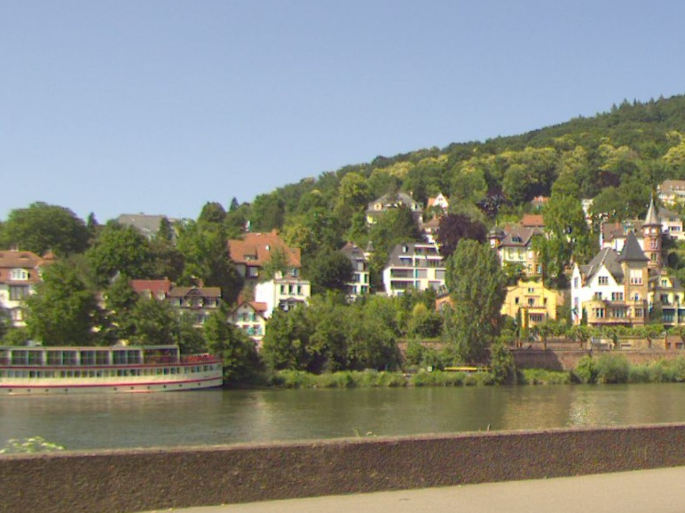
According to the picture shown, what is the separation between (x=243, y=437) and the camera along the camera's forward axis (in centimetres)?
976

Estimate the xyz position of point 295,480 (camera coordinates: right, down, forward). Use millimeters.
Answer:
(-476, 2303, 9530)

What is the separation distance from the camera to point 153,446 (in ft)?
30.1

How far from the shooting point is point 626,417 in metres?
11.3

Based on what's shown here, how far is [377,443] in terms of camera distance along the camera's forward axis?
9.81 m

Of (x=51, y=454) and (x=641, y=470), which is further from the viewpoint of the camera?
(x=641, y=470)

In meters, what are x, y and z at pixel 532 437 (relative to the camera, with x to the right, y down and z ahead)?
(2.33, 2.15, 10.53)

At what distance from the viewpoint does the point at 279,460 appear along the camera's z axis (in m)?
9.50

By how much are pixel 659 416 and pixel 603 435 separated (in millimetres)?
1086

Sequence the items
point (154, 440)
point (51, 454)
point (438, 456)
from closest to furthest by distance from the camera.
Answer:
1. point (51, 454)
2. point (154, 440)
3. point (438, 456)

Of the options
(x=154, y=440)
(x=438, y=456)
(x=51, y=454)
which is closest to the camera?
(x=51, y=454)

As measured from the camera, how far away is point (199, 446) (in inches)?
364

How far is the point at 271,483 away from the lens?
9455mm

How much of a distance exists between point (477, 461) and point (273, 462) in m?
2.42

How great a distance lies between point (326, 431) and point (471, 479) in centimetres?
176

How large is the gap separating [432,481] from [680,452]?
3.77 metres

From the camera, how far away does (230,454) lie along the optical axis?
9.36 metres

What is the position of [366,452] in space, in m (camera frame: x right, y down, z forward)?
(0.28, 2.09, 9.79)

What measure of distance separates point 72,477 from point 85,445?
1.32 ft

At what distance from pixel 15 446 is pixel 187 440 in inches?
78.1

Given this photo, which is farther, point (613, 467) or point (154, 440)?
point (613, 467)

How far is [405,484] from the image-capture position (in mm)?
9823

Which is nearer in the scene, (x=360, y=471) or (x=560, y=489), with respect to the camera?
(x=560, y=489)
